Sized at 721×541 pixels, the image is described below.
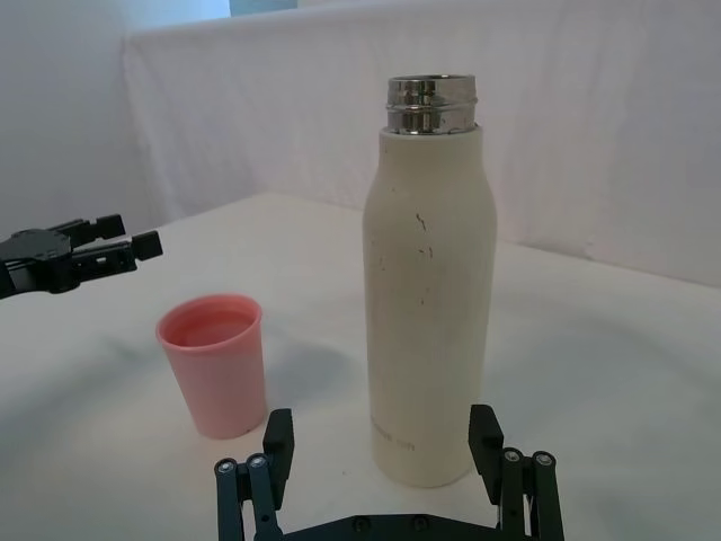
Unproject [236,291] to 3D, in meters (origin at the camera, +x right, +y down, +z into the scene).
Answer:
(-0.146, 0.016, 0.505)

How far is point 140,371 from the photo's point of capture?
37.9 centimetres

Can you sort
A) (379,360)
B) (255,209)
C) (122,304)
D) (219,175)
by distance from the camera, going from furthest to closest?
(219,175)
(255,209)
(122,304)
(379,360)

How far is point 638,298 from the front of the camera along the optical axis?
456 mm

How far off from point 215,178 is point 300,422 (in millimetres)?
712

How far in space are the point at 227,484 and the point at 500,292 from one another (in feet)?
1.284

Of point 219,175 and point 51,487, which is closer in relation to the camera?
point 51,487

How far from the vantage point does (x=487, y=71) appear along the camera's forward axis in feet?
1.694

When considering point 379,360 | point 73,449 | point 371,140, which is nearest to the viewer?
point 379,360

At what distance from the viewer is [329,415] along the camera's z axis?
32.4 centimetres

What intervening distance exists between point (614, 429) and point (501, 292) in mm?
201

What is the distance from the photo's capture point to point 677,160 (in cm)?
43.8

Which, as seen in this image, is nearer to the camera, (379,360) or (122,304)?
(379,360)

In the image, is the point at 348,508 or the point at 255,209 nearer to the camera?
the point at 348,508

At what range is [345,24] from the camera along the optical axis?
0.598m

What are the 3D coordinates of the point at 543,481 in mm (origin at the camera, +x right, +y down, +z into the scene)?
(57, 65, 140)

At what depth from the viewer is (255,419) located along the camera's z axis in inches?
12.29

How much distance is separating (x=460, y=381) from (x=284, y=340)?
22.0cm

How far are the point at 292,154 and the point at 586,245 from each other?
481 mm

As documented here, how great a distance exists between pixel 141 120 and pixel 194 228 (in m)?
0.430

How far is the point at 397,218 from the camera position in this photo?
0.193 m

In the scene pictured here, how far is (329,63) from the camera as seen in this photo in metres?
0.637

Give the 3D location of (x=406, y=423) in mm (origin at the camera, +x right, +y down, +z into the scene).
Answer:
(23, 80, 242)
